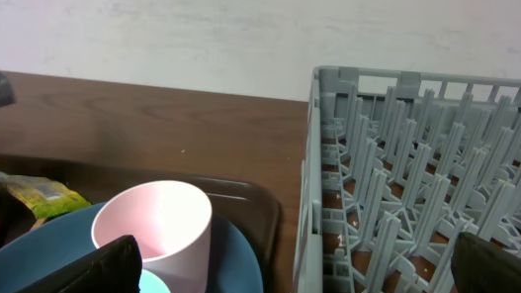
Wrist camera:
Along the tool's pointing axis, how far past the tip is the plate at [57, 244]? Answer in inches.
5 inches.
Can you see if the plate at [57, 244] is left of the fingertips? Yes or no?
Yes.
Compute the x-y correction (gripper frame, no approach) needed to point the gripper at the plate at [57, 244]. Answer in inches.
Left: 7 inches, down: 4 inches.
